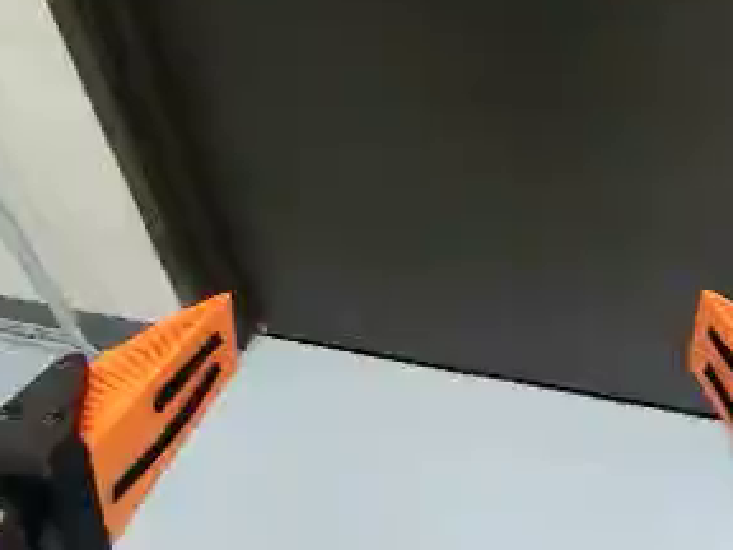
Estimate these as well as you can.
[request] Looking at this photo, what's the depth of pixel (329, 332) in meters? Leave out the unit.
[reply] 1.195
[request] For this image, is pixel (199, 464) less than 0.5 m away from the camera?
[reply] nope
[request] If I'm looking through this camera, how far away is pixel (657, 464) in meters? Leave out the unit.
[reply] 1.034
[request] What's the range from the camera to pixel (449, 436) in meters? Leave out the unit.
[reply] 1.131
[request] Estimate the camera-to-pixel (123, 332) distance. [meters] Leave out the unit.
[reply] 1.204
